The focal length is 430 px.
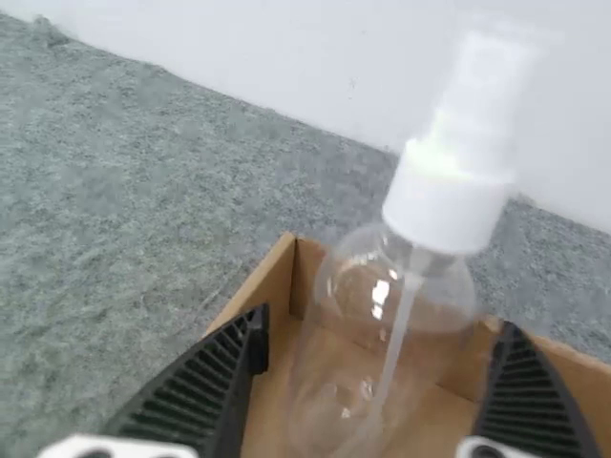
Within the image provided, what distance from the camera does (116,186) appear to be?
27.3 centimetres

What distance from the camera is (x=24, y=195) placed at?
25.4 cm

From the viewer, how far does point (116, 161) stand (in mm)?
291

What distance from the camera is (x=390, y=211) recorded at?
0.12 metres

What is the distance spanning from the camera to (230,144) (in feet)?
1.08

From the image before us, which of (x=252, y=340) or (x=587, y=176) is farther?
(x=587, y=176)

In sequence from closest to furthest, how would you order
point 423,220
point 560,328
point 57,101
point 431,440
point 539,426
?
point 539,426
point 423,220
point 431,440
point 560,328
point 57,101

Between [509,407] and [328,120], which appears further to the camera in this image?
[328,120]

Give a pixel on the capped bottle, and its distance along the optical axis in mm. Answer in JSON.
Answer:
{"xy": [401, 286], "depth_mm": 123}

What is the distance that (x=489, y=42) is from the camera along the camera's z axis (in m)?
0.29

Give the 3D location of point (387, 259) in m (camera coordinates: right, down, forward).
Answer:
(0.021, 0.008, 0.124)

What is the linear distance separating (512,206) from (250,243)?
0.691 feet

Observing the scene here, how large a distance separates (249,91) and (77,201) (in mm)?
180

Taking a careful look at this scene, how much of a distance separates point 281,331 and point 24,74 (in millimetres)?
313

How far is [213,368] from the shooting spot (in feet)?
0.33

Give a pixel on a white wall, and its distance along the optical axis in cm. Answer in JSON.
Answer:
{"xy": [287, 49], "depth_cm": 34.6}

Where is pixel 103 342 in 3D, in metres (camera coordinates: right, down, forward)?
(-0.096, 0.051, 0.197)

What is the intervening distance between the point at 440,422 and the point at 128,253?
0.591 feet

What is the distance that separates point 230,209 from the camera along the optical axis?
0.28m
